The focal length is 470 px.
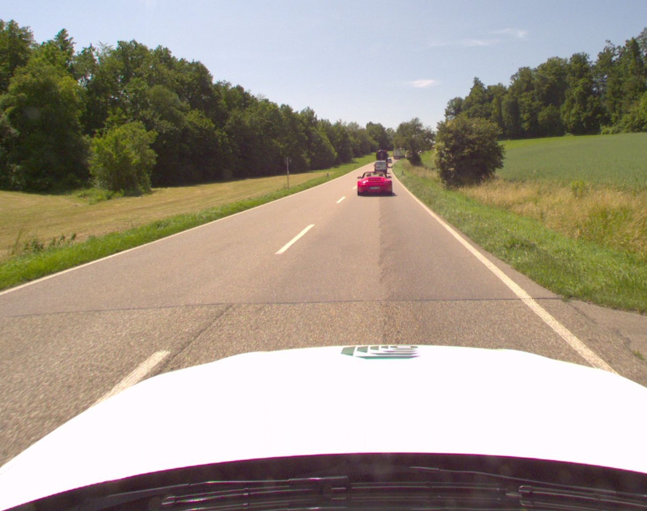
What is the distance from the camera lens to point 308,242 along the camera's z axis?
10.1 meters

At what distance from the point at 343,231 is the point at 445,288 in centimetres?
561

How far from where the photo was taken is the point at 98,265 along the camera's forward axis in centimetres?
906

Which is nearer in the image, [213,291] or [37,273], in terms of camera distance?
[213,291]

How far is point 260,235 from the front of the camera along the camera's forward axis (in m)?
11.6

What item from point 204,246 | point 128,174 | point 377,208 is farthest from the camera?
point 128,174

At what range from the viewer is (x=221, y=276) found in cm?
736

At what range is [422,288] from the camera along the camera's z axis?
598 centimetres

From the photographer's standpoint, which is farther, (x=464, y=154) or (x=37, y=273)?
(x=464, y=154)

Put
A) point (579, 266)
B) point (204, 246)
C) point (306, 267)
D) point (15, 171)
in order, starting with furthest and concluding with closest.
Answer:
point (15, 171) > point (204, 246) > point (306, 267) > point (579, 266)

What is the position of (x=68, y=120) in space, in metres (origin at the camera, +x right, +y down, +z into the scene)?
(-30.92, -16.59, 59.63)

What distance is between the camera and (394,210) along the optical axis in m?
16.5

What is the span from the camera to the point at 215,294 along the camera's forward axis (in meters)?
6.31

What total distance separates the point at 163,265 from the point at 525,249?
6.17 m

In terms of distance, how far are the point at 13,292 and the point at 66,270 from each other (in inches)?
64.1

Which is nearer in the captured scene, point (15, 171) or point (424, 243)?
point (424, 243)

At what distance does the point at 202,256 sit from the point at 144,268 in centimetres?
109

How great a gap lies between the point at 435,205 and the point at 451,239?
24.5 feet

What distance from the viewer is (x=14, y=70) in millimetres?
66475

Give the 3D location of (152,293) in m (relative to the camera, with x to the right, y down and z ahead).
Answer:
(-2.19, 0.45, 6.67)

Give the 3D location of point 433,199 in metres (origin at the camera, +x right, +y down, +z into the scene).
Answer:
(4.41, -2.17, 18.18)

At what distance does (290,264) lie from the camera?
25.8 feet

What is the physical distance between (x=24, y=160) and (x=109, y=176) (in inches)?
688
